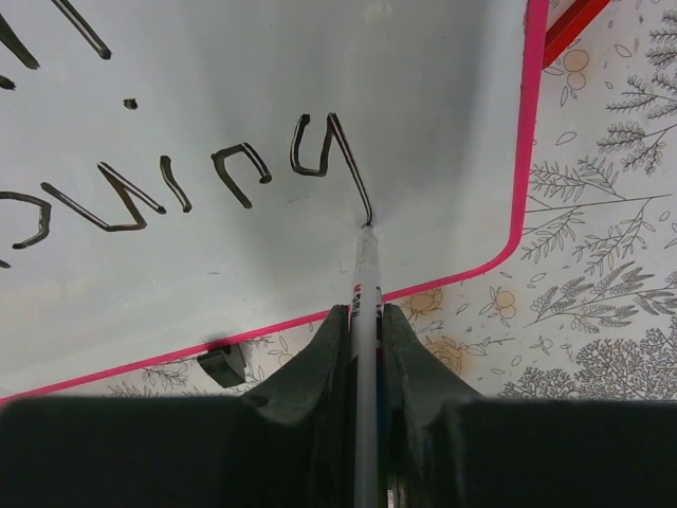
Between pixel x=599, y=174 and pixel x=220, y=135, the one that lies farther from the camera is pixel x=599, y=174.
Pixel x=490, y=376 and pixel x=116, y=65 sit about 23.1 cm from each other.
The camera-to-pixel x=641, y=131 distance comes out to 23.0 cm.
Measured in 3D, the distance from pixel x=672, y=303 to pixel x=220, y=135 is 25.3 cm.
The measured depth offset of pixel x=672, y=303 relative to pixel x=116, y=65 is 12.2 cm.
